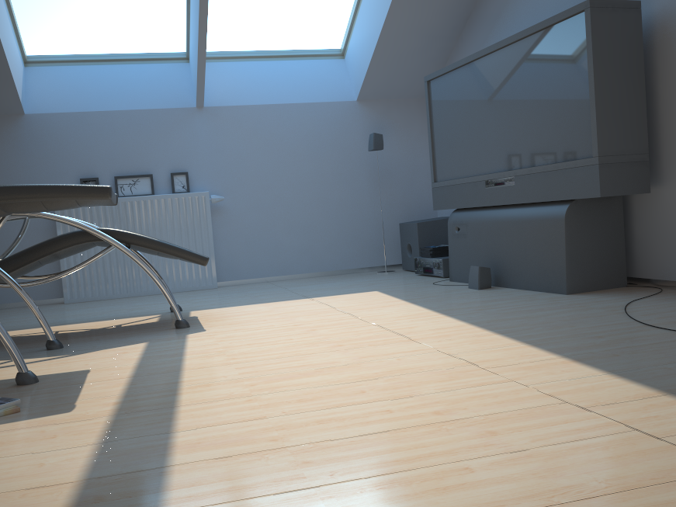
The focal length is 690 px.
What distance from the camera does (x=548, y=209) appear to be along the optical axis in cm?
377

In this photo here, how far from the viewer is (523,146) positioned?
13.0 feet

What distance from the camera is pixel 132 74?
5710 millimetres

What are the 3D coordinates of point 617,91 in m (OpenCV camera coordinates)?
(1.37, -0.79, 3.42)

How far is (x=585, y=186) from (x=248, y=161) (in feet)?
10.1

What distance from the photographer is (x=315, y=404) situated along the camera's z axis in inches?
73.5

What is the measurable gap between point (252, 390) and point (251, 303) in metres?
2.28

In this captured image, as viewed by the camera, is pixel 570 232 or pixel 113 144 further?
pixel 113 144

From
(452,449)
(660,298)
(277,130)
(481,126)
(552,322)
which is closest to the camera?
(452,449)

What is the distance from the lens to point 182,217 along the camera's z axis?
5543 mm

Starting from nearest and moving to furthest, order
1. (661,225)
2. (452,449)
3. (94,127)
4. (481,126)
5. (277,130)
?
(452,449) < (661,225) < (481,126) < (94,127) < (277,130)

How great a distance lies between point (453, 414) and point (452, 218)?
313cm

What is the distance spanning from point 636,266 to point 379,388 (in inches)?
93.9

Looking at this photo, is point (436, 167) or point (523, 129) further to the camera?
point (436, 167)

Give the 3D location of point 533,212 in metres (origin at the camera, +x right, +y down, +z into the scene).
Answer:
(1.09, -0.23, 3.88)

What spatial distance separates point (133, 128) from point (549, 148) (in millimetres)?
3350

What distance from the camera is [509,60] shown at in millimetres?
4008

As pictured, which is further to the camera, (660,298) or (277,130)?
(277,130)

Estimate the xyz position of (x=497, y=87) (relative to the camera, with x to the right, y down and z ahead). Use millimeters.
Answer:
(946, -989, 4143)

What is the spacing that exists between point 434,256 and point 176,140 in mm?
2303

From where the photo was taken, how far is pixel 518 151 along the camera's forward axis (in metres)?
4.01

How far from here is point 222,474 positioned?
54.7 inches

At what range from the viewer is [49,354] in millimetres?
3011
